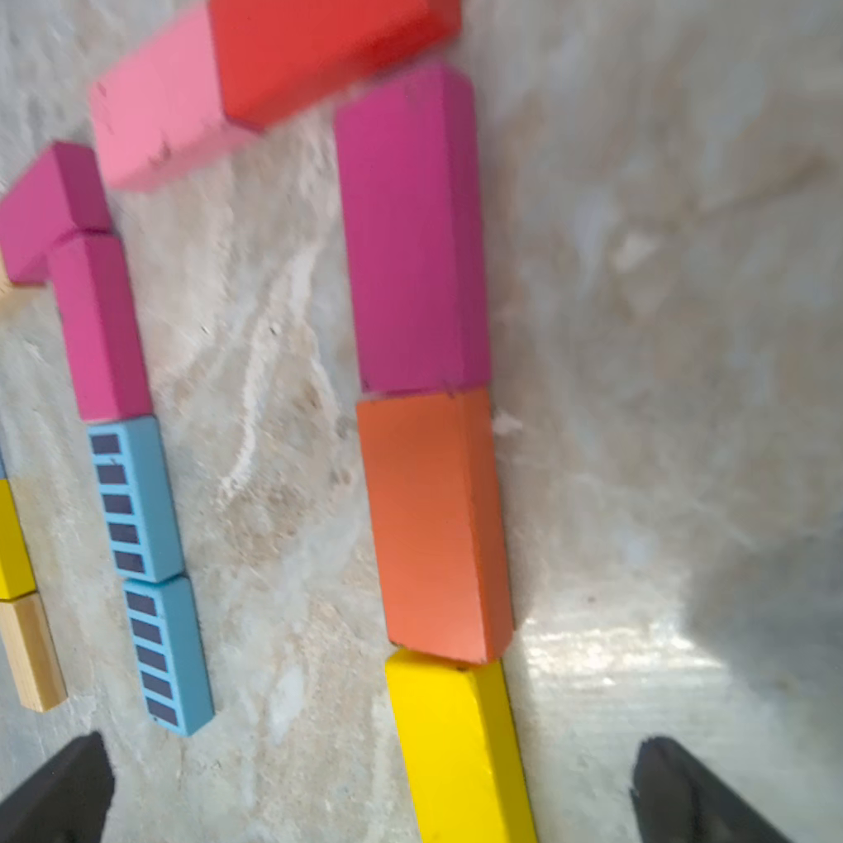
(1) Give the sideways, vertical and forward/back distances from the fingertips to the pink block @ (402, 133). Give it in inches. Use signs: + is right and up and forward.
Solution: (+0.1, +3.6, +2.8)
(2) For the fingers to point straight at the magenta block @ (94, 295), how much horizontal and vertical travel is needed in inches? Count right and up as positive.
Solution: (-4.1, +1.8)
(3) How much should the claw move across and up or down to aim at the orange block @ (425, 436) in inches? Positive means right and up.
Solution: (+0.3, +1.3)
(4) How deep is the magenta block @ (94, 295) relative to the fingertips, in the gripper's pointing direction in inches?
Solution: 5.4
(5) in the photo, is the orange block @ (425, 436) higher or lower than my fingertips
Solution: higher
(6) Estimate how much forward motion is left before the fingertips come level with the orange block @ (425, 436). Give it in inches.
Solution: 2.1
